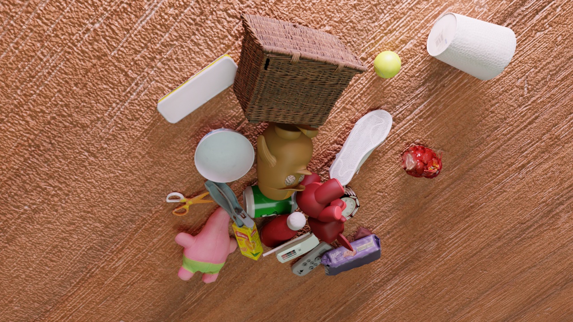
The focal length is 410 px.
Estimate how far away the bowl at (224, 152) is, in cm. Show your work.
Opposite edges: (194, 155), (254, 155)
Actual span ≈ 14.9 cm
Apparent span = 254 - 194 = 60 px
Distance from the camera = focal length × actual span / apparent span = 410 × 14.9 / 60 = 101.8 cm
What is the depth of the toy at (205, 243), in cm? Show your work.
Opposite edges: (214, 211), (214, 281)
Actual span ≈ 19.8 cm
Apparent span = 281 - 211 = 70 px
Distance from the camera = focal length × actual span / apparent span = 410 × 19.8 / 70 = 116.0 cm
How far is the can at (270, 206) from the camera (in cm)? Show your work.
Opposite edges: (243, 203), (295, 196)
Actual span ≈ 14.2 cm
Apparent span = √((295 - 243)² + (203 - 196)²) = 52 px
Distance from the camera = focal length × actual span / apparent span = 410 × 14.2 / 52 = 112.0 cm
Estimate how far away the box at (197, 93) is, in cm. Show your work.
Opposite edges: (161, 115), (236, 63)
Actual span ≈ 20.9 cm
Apparent span = √((236 - 161)² + (115 - 63)²) = 91 px
Distance from the camera = focal length × actual span / apparent span = 410 × 20.9 / 91 = 94.2 cm
